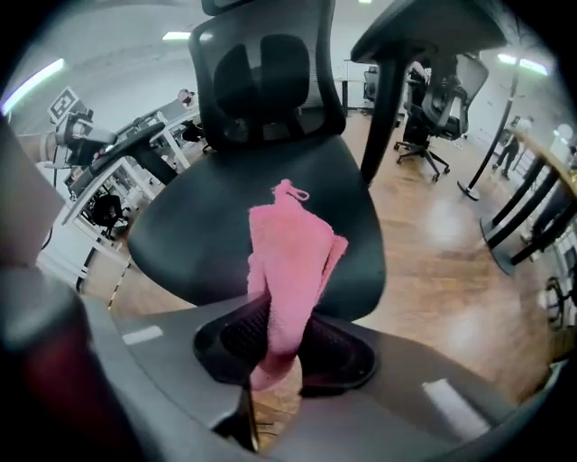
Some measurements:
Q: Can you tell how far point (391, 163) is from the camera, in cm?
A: 103.6 cm
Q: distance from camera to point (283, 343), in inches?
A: 3.0 in
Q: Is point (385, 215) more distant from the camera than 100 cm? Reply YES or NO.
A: NO
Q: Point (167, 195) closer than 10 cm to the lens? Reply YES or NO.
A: NO
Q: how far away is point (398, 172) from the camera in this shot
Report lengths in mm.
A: 955 mm
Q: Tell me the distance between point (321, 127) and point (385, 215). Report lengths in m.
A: 0.698 m
